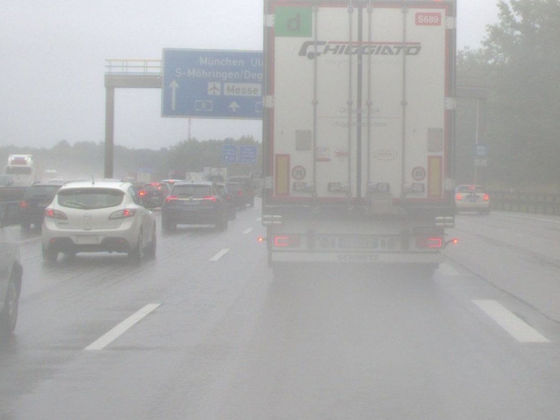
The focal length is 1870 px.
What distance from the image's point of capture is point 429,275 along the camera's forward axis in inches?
983

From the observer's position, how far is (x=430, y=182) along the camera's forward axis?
81.9ft

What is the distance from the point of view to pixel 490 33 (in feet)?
81.3

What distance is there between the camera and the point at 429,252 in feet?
82.2

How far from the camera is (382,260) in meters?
25.0

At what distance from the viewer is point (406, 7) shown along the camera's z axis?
2496cm

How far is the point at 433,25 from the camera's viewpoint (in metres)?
24.9

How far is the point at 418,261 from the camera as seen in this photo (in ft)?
82.0
